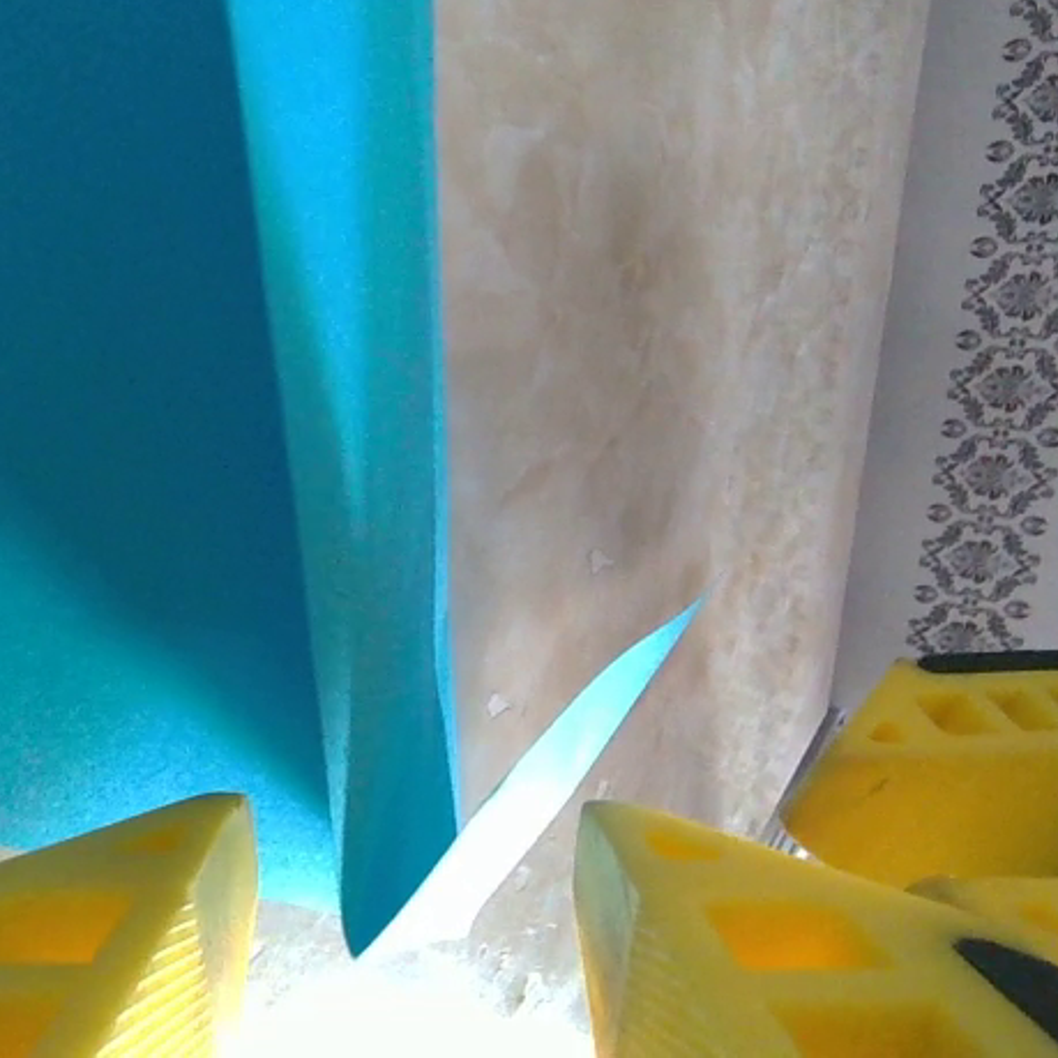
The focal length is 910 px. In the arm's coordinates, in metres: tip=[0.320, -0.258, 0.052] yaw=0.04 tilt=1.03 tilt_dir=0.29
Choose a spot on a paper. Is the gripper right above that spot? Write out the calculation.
Paper: pixel (356, 529)
Where the gripper would land: (184, 756)
Offset right in the picture ≈ 0.035 m
Offset up in the picture ≈ 0.022 m
Picture right, in the arm's axes = (cos(yaw), sin(yaw)) = (cos(0.04), sin(0.04)) = (0.999, 0.040)
Picture up, in the arm's axes = (-sin(yaw), cos(yaw)) = (-0.040, 0.999)
Move = offset right · picture right + offset up · picture up = 0.035 · (0.999, 0.040) + 0.022 · (-0.040, 0.999) = (0.034, 0.023) m
New position = tip + move = (0.320, -0.258) + (0.034, 0.023) = (0.354, -0.235) m
Distance to move = √(0.034² + 0.023²) = 0.041 m
Lined up (within 0.02 m)? 0.041 ≥ 0.02, so no
